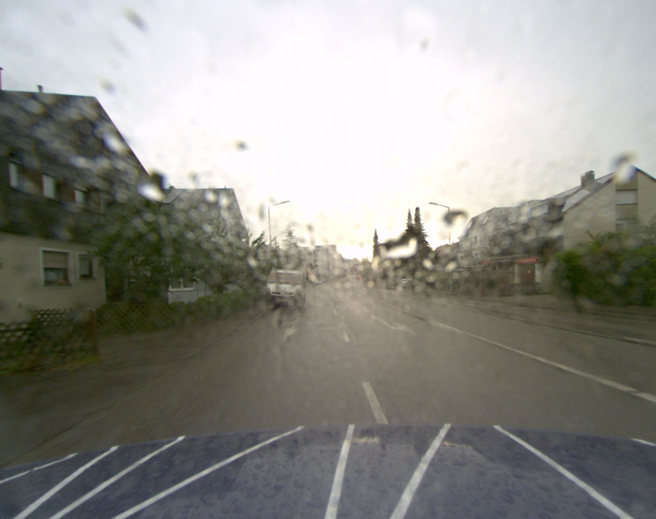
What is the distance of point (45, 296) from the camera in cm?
1046

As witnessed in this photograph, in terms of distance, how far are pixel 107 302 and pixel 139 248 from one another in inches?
172

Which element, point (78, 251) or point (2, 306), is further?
point (78, 251)

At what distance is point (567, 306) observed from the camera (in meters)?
12.6

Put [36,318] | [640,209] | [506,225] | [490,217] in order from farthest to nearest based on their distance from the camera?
[490,217] > [506,225] > [640,209] > [36,318]

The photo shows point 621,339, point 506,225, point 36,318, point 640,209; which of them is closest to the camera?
point 36,318

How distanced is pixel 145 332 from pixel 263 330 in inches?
146

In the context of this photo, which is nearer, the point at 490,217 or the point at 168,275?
the point at 168,275

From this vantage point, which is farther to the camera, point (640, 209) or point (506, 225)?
point (506, 225)

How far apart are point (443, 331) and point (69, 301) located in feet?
44.0

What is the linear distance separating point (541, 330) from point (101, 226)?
51.7 feet

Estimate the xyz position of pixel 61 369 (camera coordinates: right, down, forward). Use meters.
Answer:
(-4.86, 2.06, 5.57)

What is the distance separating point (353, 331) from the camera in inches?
358

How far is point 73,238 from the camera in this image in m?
11.5

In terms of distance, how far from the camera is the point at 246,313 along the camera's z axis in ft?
45.4

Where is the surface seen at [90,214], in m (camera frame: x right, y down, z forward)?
(-9.33, -1.69, 12.44)

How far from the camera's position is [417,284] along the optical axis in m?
36.9

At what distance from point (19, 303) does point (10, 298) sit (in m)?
0.29

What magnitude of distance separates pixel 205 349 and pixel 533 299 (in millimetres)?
19312

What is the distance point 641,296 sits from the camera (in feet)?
32.2

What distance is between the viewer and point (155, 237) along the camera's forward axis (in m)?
10.6

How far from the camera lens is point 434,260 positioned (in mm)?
70267

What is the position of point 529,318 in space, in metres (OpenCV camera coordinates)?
(8.00, 2.31, 10.36)
